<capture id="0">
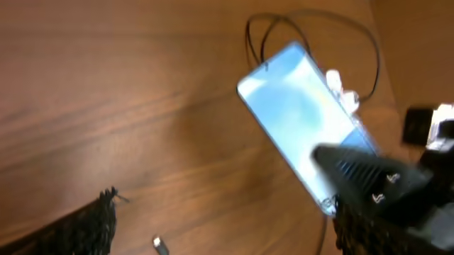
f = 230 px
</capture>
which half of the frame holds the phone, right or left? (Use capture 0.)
right
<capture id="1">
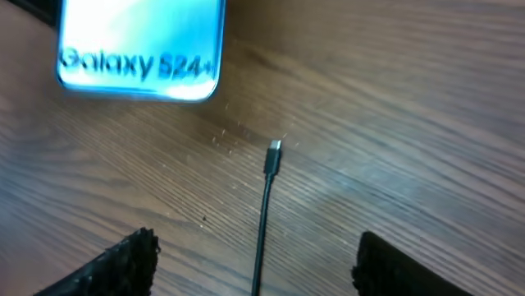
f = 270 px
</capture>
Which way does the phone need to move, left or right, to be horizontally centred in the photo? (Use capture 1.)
right
